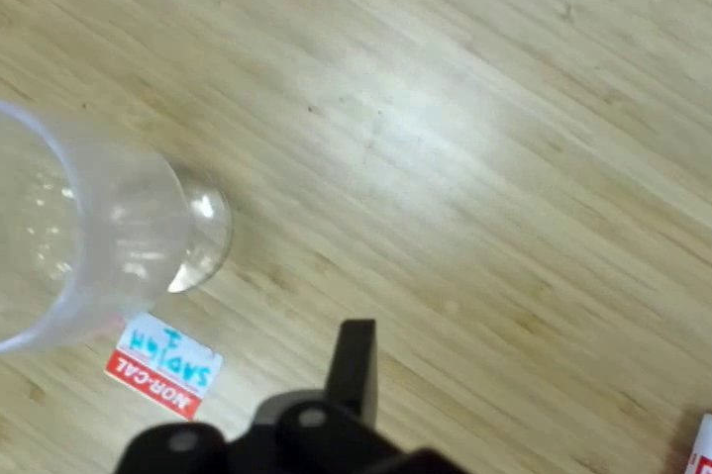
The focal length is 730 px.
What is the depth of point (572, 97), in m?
0.333
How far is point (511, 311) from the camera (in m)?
0.341
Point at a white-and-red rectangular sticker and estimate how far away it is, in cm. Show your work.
Location: (161, 363)
Edge pixels: (118, 338), (208, 389)
Span in the image = √((208 - 118)² + (389 - 338)²) = 103 px
Actual span ≈ 5.2 cm
Distance from the camera = focal length × actual span / span in the image = 730 × 5.2 / 103 = 36.9 cm
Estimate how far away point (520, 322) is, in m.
0.341
